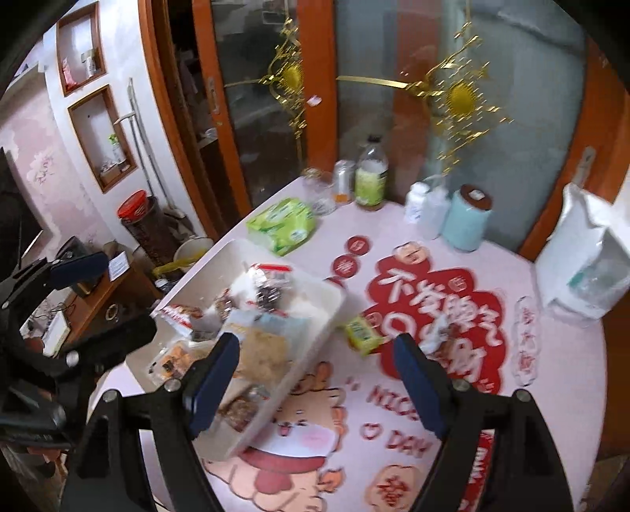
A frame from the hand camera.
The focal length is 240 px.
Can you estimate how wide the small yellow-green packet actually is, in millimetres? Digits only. 67
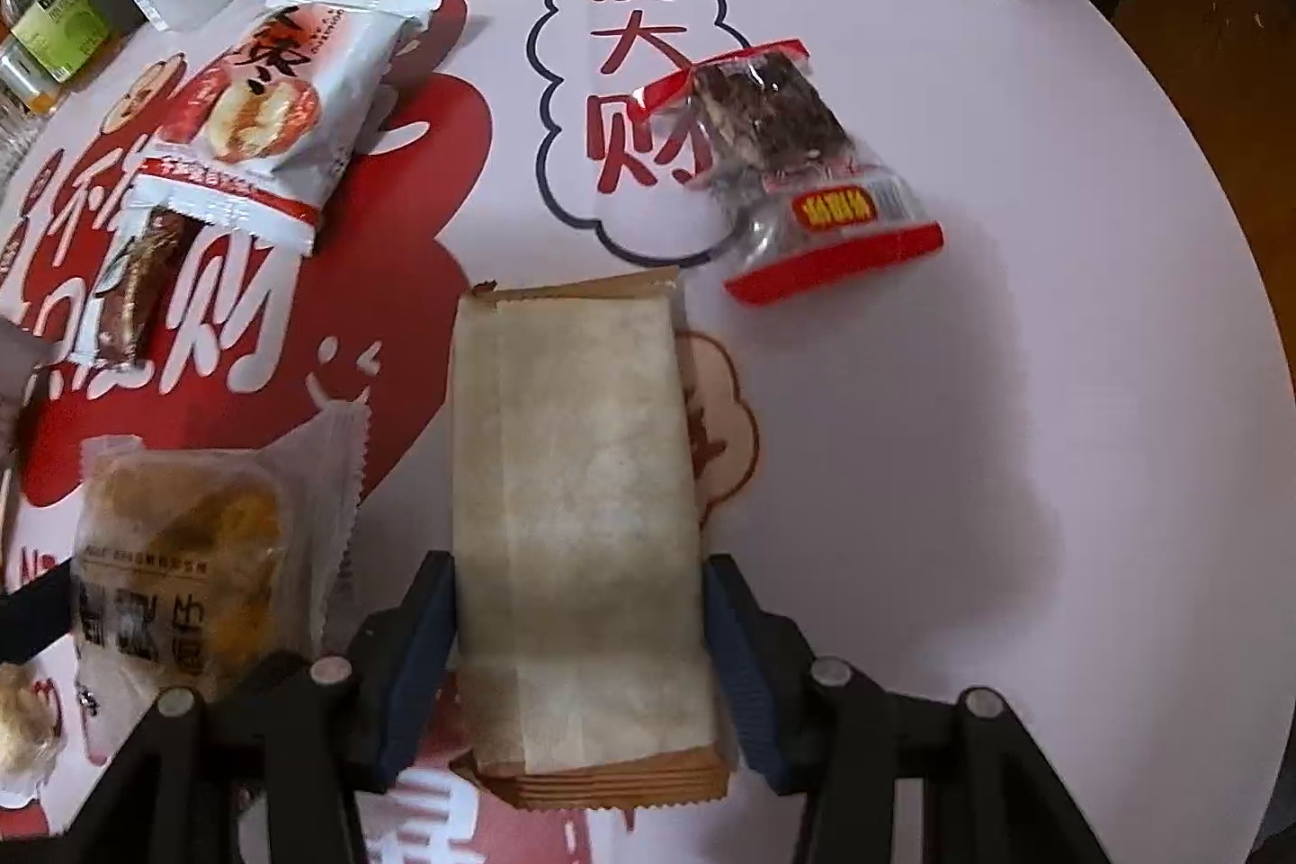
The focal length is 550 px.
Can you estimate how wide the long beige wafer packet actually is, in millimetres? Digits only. 52
